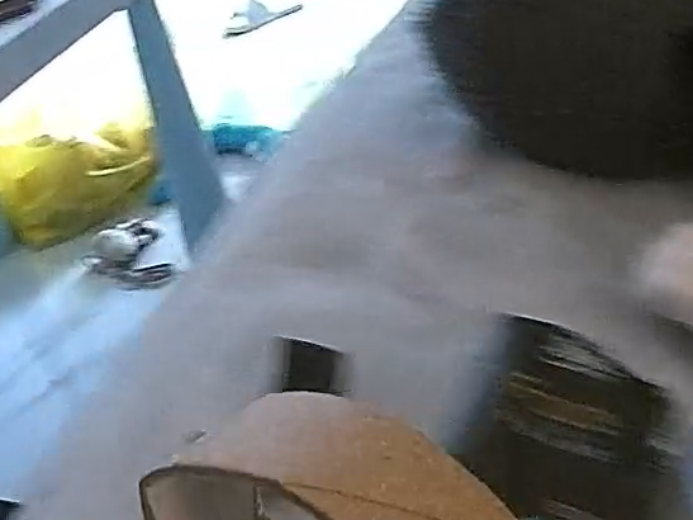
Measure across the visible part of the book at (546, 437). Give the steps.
True size ≈ 5.3 cm
Edge pixels: (469, 403), (658, 486)
Size in the image = √((658 − 469)² + (486 − 403)²) = 206 px
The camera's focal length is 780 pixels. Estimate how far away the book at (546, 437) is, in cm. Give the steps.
Distance = focal length × true size / size in the image = 780 × 5.3 / 206 = 20.1 cm
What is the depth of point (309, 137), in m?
0.39
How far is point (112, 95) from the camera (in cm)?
127.7
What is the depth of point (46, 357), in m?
1.00
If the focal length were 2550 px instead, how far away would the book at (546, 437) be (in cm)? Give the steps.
Distance = focal length × true size / size in the image = 2550 × 5.3 / 206 = 65.6 cm
